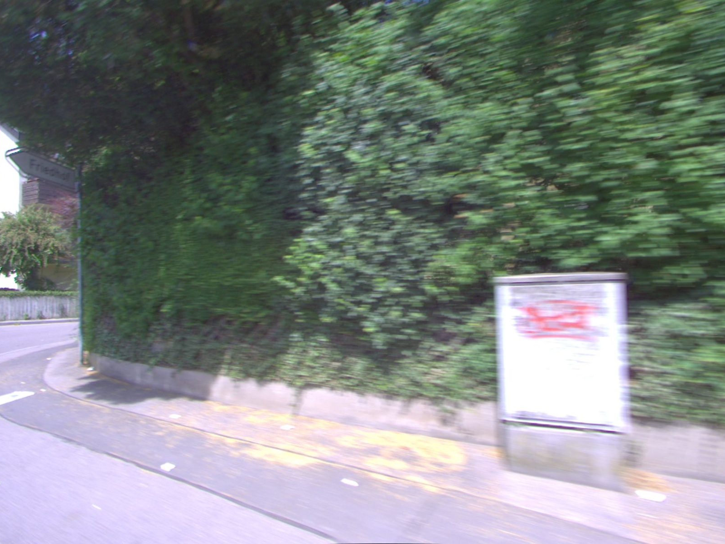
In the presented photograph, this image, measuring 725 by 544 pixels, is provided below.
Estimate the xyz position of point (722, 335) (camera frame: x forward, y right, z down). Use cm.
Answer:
(279, 236, 40)

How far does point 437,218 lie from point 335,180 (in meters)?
0.99

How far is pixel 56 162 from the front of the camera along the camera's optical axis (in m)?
7.20

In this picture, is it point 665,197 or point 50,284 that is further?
point 50,284

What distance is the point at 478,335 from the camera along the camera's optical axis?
3510mm

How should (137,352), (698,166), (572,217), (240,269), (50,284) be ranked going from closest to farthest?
(698,166), (572,217), (240,269), (137,352), (50,284)

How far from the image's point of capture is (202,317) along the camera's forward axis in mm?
5052

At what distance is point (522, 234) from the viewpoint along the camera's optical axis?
10.8ft

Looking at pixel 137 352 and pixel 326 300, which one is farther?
pixel 137 352

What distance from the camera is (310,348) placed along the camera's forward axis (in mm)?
4318

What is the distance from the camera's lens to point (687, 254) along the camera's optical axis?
9.27ft

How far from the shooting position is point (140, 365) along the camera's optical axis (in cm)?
581

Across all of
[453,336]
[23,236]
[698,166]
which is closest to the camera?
[698,166]

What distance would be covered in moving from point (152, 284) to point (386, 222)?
338 cm

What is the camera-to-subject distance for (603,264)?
10.1 ft

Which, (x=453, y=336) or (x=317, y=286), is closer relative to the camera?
(x=453, y=336)

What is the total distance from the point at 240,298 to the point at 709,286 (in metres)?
4.04

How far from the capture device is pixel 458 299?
141 inches

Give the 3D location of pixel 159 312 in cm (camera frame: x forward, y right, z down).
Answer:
(564, -251, 49)

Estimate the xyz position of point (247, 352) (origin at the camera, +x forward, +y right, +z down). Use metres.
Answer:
(4.72, -1.21, 0.82)

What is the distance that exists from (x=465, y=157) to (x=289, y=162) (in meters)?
1.64

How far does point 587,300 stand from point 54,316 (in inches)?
820

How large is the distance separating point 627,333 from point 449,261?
134 centimetres
